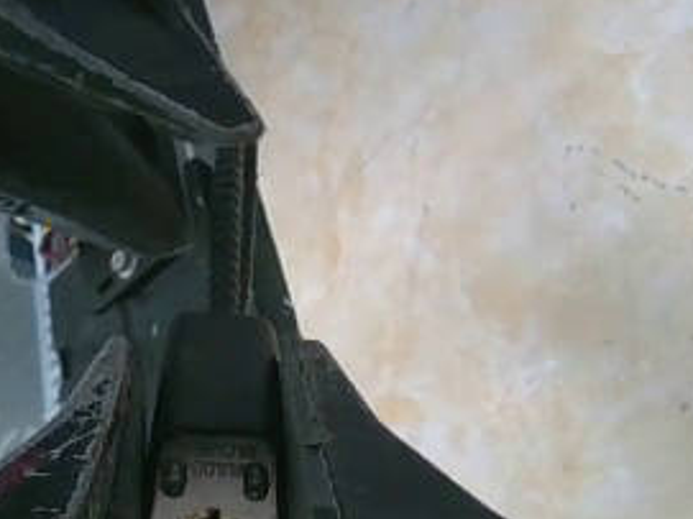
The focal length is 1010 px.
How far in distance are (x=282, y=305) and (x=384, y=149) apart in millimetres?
75

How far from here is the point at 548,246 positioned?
33.3 cm

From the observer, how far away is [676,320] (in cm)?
29.7

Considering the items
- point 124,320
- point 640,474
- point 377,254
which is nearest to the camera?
point 640,474

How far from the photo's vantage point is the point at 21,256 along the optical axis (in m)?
0.553

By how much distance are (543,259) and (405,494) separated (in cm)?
25.3

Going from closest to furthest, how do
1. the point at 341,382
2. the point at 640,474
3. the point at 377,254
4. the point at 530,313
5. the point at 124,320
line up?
the point at 341,382, the point at 640,474, the point at 530,313, the point at 377,254, the point at 124,320

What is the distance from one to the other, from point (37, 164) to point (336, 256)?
0.741 feet

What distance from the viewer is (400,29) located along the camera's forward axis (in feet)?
1.359

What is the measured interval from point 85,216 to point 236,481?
6.9cm

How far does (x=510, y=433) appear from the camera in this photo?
1.054 ft

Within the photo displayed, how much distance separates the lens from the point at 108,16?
164 mm

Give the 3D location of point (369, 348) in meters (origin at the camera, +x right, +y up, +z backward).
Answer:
(0.008, -0.033, -0.371)

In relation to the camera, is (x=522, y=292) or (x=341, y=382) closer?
(x=341, y=382)

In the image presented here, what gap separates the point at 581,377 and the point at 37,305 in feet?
1.049

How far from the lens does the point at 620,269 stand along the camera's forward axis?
31.4 centimetres

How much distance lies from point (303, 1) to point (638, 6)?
0.174 meters

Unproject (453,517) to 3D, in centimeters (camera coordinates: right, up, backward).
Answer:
(0.8, -2.1, -8.3)

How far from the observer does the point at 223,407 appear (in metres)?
0.132

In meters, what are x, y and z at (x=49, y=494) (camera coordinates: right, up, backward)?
(-0.026, -0.021, -0.086)

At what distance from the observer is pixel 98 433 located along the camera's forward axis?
10.1cm

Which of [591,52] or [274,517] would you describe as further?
[591,52]

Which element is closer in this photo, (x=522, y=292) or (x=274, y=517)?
(x=274, y=517)
